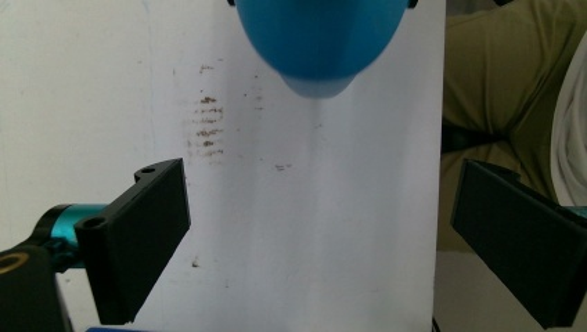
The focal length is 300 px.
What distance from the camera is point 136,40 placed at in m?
0.318

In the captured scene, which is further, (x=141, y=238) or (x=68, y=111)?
(x=68, y=111)

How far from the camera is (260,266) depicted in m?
0.330

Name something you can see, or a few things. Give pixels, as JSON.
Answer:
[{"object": "bottle", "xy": [319, 42]}]

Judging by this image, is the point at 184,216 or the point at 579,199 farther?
the point at 579,199

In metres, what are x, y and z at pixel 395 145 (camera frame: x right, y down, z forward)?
(0.104, -0.021, 0.307)

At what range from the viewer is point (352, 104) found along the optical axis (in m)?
0.306

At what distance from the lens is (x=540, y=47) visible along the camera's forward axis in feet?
1.260

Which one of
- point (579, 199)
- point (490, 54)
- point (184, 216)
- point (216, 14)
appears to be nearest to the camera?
point (184, 216)

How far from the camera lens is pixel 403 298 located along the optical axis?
0.321 metres

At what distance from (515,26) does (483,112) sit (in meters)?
0.115

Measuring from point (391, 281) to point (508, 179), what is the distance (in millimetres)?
272

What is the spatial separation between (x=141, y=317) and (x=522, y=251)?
392 millimetres

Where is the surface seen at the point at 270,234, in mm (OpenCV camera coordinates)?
(-25, 74, 326)

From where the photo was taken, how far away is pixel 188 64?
316 millimetres

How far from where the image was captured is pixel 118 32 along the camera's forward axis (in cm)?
31.9

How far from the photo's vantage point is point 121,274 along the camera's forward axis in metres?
0.067

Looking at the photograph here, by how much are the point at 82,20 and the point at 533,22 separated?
54.5cm
